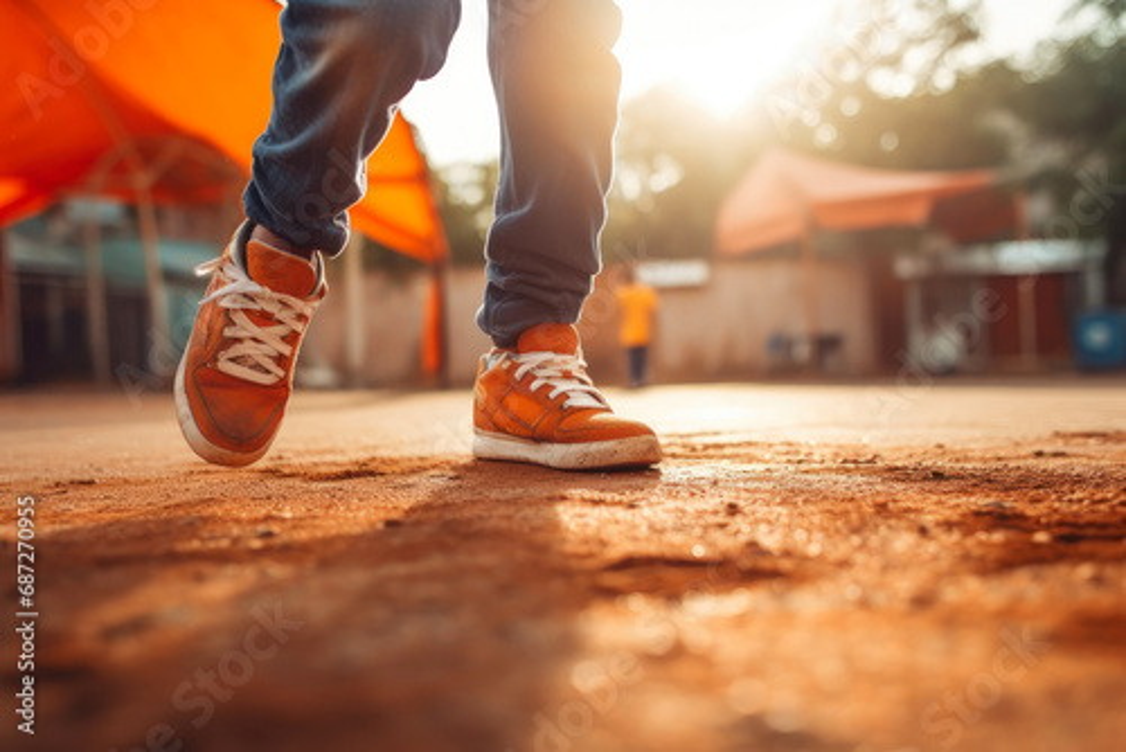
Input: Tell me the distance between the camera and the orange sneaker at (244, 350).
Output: 1.64 m.
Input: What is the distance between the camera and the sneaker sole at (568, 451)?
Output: 1.67 m.
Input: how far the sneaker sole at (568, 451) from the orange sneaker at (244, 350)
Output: 0.40 m.
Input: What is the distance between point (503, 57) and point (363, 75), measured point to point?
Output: 0.21 m.
